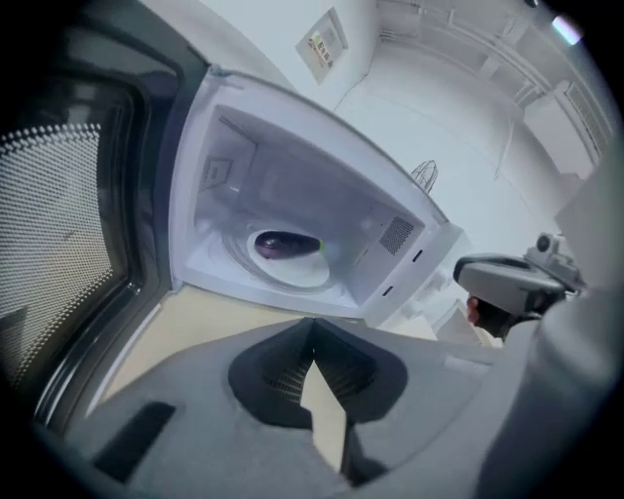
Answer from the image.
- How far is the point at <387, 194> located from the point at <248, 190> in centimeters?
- 32.9 cm
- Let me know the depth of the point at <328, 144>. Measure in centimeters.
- 11.4 cm
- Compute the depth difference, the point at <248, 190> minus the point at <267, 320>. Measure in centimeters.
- 14.3 cm
